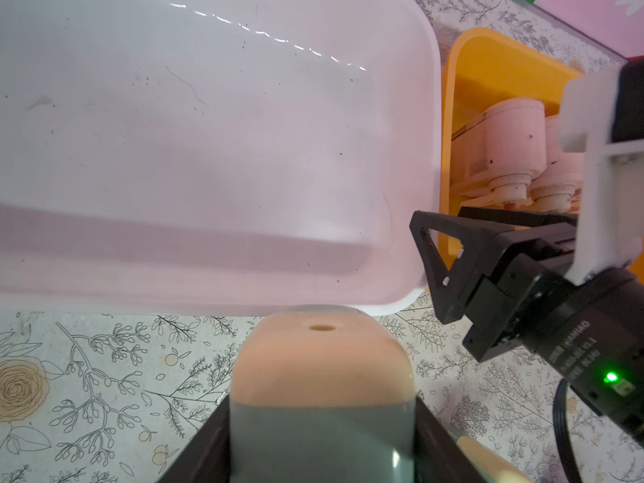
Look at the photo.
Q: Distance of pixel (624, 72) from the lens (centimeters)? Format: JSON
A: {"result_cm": 11.6}
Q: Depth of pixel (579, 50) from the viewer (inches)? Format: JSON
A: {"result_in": 16.0}
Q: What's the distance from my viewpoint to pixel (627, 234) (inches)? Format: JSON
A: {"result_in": 5.0}
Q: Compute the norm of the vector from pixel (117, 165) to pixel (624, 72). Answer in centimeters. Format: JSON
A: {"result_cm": 30.6}
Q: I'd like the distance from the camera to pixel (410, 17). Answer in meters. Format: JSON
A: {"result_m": 0.241}
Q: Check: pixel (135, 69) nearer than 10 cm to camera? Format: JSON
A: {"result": false}
